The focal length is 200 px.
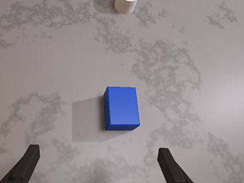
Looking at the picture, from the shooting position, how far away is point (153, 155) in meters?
0.247

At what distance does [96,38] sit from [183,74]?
0.461ft

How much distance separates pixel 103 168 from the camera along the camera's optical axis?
8.81 inches

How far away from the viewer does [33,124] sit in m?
0.221

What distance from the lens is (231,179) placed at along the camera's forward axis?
10.29 inches

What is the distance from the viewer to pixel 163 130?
26.4cm

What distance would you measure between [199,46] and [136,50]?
0.357 feet

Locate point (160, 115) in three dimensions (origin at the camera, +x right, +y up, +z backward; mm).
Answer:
(50, -32, -271)

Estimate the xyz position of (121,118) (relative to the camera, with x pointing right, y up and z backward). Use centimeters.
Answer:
(-0.1, -3.1, -22.3)

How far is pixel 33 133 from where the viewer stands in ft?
0.712

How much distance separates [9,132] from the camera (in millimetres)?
210

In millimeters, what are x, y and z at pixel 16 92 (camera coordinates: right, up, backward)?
(-132, -1, -231)

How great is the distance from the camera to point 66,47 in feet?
0.902

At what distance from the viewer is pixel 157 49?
31.6cm
